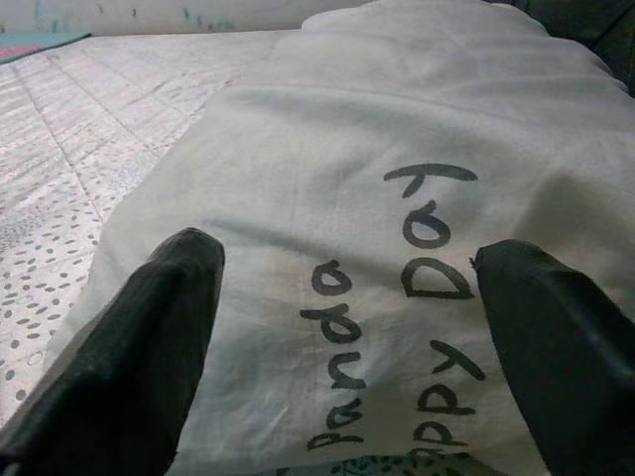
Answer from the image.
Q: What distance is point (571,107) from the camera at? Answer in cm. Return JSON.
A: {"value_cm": 17.6}
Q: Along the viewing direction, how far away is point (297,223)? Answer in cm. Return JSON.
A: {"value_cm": 16.8}
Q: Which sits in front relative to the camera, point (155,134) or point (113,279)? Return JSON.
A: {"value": "point (113,279)"}
